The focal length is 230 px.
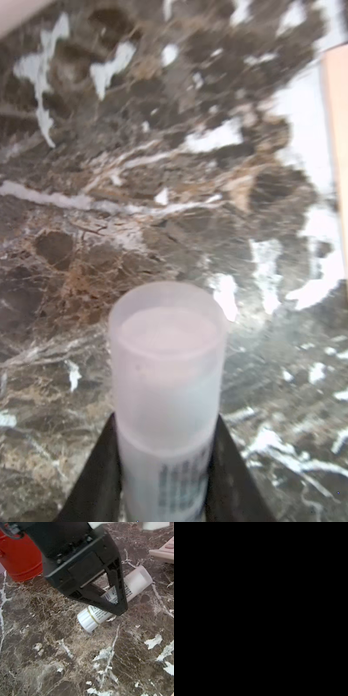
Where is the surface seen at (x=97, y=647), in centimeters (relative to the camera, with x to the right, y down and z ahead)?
(1.7, 4.7, 32.6)

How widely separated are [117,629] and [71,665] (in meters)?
0.07

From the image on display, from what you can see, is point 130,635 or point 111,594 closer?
point 111,594

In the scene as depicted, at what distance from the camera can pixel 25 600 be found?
0.48m

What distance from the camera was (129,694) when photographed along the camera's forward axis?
0.26 m

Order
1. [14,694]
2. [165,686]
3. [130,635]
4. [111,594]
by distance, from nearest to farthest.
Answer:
1. [165,686]
2. [111,594]
3. [130,635]
4. [14,694]

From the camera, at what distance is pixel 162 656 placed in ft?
0.90

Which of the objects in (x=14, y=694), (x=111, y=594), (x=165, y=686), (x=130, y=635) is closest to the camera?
(x=165, y=686)

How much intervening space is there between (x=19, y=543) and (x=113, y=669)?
312 mm

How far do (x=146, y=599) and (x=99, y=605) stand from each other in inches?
4.67

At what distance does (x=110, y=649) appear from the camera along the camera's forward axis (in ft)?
1.03

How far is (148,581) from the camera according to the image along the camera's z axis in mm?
270

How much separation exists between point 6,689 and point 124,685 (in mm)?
159

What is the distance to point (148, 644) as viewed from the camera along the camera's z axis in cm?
29.2

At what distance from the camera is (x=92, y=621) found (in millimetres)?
279

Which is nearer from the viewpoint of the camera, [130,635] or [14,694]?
[130,635]

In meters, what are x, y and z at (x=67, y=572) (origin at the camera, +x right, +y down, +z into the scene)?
(-0.014, -0.030, 0.202)

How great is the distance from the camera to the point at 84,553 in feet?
0.65

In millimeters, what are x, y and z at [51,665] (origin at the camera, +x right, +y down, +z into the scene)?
(-41, 68, 339)

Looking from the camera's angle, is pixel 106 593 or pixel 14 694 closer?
pixel 106 593

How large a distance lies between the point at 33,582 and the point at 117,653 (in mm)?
276

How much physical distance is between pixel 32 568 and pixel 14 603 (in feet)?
0.26

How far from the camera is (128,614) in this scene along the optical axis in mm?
342
